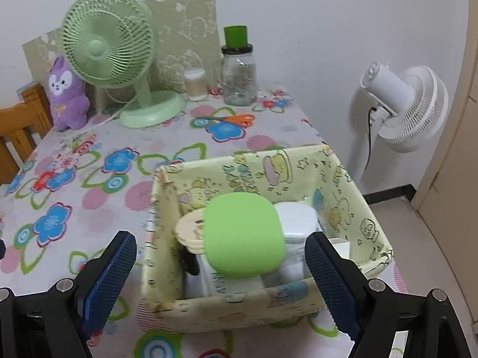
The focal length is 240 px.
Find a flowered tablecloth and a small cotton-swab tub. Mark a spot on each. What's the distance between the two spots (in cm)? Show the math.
Flowered tablecloth: pixel (62, 175), depth ≈ 43.5 cm
Small cotton-swab tub: pixel (194, 83), depth ≈ 58.8 cm
Difference across the image ≈ 35.0 cm
Depth difference = 58.8 − 43.5 = 15.3 cm
Total distance = √(difference across the image² + depth difference²) = √(35.0² + 15.3²) = 38.2 cm
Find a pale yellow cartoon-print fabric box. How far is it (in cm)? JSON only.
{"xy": [360, 215], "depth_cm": 19.3}
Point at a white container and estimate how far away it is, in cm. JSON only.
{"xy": [296, 226], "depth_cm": 22.8}
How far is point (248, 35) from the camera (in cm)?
59.2
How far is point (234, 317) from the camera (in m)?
0.153
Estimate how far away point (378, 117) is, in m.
0.601
